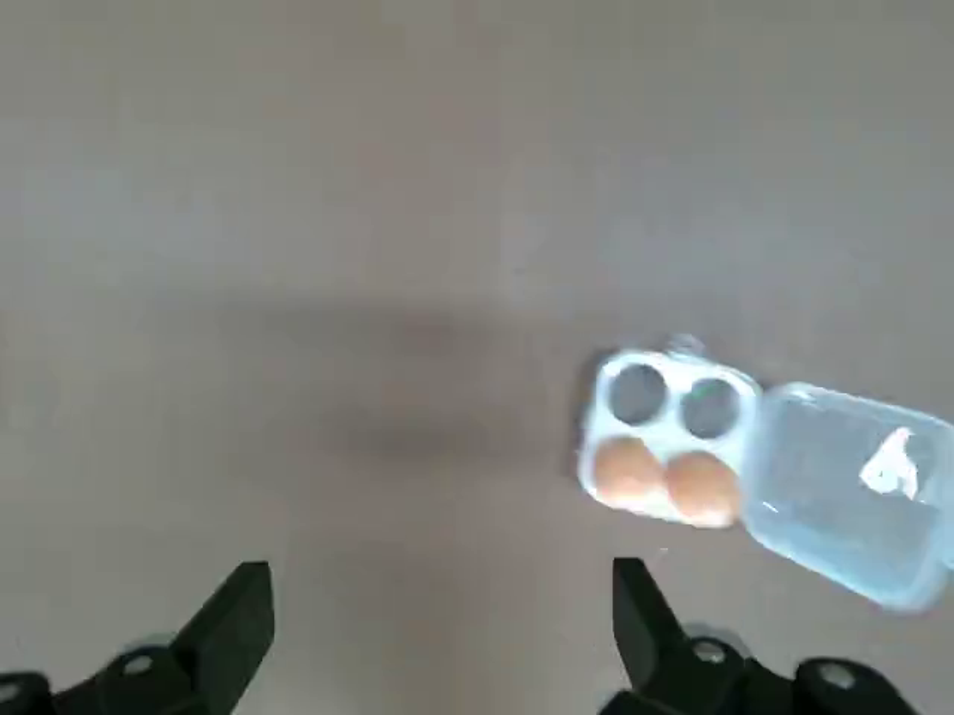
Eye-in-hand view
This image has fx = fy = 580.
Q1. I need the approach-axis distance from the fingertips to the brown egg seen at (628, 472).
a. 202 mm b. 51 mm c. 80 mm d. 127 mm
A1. a

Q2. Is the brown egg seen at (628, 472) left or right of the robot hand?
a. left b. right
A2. b

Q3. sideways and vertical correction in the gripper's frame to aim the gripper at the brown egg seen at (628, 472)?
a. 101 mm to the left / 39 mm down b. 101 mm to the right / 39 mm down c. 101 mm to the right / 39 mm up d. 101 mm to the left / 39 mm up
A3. b

